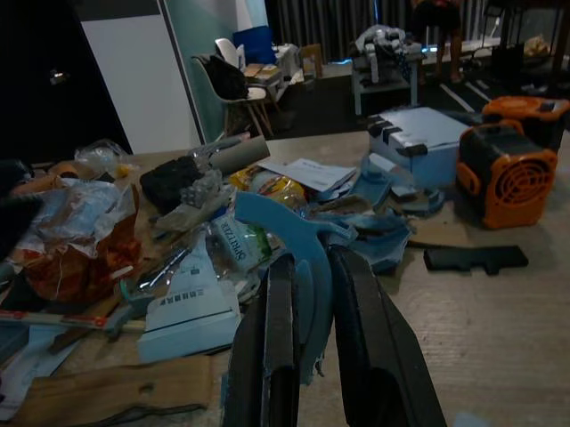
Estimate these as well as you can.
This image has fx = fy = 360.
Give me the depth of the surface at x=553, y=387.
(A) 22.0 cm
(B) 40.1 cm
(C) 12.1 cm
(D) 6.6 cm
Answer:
A
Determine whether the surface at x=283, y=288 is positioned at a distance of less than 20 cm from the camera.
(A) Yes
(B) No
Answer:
A
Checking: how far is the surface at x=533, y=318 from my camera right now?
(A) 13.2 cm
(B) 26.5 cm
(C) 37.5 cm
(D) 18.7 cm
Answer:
B
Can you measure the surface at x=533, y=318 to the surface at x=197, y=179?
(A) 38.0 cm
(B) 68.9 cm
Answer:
A
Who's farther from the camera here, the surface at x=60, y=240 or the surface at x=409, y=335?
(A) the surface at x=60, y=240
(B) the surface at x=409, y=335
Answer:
A
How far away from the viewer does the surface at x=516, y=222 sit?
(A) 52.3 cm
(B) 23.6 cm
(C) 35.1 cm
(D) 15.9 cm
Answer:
C
